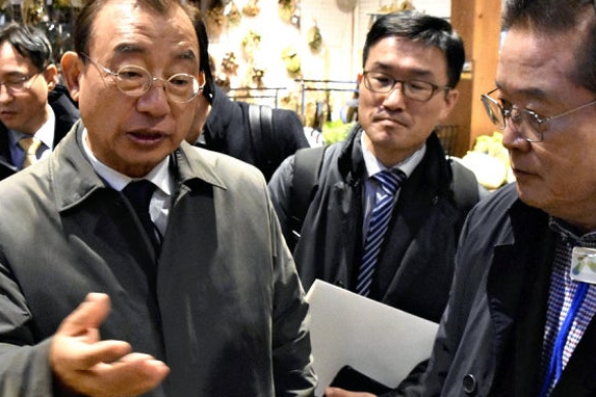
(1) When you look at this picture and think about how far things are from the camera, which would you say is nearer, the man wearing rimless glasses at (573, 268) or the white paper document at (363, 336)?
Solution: That would be the man wearing rimless glasses.
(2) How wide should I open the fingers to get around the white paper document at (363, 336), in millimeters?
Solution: 193mm or so.
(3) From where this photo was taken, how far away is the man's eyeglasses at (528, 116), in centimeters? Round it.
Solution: Around 113cm.
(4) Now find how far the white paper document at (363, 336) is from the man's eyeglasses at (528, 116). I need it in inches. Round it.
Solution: approx 34in
